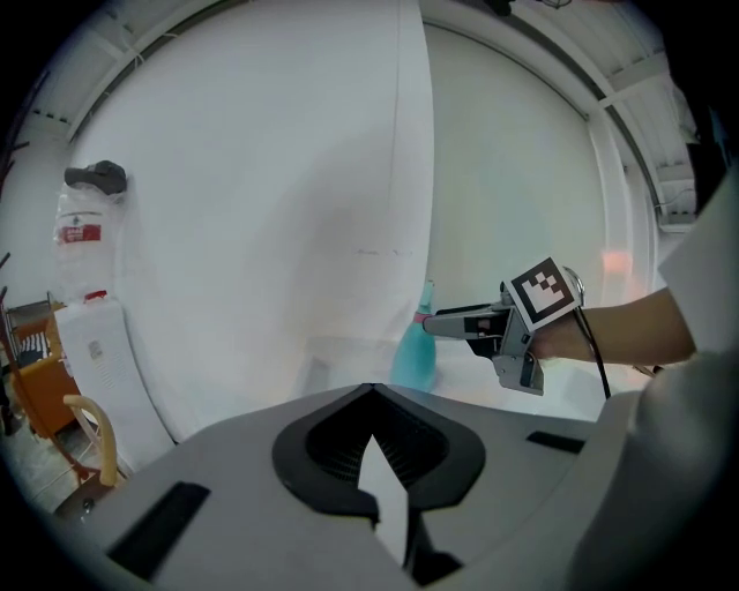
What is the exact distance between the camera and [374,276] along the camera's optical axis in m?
0.368

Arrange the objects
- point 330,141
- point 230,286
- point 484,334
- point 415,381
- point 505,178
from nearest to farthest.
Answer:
point 484,334 < point 415,381 < point 330,141 < point 230,286 < point 505,178

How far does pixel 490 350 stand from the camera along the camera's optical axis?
235 mm

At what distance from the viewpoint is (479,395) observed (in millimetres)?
303

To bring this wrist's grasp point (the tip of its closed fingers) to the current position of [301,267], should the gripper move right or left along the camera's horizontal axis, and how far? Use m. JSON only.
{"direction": "left", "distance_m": 0.153}

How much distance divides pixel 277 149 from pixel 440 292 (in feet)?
1.983

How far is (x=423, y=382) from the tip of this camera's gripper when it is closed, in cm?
21.1

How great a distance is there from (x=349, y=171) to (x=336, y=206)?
0.083m

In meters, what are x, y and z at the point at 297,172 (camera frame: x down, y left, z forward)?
(-0.268, 0.158, 0.317)

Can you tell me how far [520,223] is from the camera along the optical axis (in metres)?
0.535

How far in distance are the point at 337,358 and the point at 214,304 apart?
0.343 meters

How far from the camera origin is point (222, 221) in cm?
32.1

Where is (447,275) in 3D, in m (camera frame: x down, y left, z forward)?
(-0.066, -0.255, 0.542)

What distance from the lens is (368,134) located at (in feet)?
1.016

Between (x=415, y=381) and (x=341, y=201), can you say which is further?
(x=341, y=201)

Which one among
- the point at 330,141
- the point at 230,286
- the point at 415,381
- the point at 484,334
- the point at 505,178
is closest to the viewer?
the point at 484,334

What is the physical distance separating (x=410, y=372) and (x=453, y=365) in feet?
0.520

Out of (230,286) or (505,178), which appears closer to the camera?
(230,286)

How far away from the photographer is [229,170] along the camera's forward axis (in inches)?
11.79

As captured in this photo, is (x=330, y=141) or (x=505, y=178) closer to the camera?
(x=330, y=141)

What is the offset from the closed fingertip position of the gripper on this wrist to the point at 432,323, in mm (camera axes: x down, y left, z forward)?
(-12, -82, 130)

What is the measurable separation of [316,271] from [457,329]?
287 millimetres

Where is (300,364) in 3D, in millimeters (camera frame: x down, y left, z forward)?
(148, 148, 345)

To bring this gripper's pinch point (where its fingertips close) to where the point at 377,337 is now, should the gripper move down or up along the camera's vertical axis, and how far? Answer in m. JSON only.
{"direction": "down", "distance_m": 0.044}

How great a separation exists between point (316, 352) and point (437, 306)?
0.401 metres

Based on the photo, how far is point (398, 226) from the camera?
0.352 meters

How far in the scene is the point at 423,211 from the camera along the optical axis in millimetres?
349
